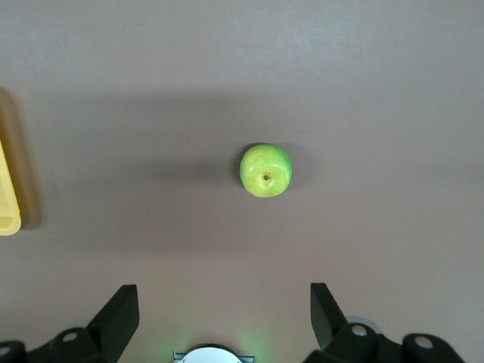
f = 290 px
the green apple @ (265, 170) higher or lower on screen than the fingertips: Higher.
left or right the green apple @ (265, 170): Right.
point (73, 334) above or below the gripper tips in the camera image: Below.
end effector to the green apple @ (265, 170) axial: 28 centimetres.
